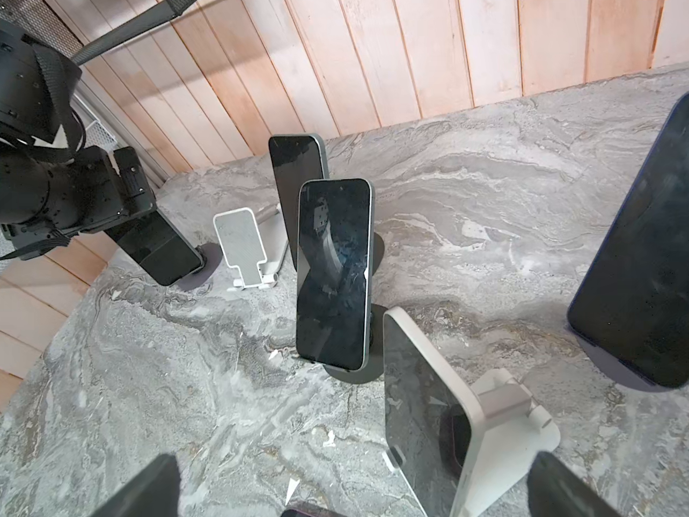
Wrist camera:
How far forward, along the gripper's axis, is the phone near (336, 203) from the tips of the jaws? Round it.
23cm.
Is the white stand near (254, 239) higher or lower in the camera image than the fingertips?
Higher.
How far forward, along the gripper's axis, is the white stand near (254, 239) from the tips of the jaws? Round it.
36cm.
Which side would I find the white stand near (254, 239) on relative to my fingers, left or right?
Left.
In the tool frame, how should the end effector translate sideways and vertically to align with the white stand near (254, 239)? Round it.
Left: 12cm, down: 9cm.
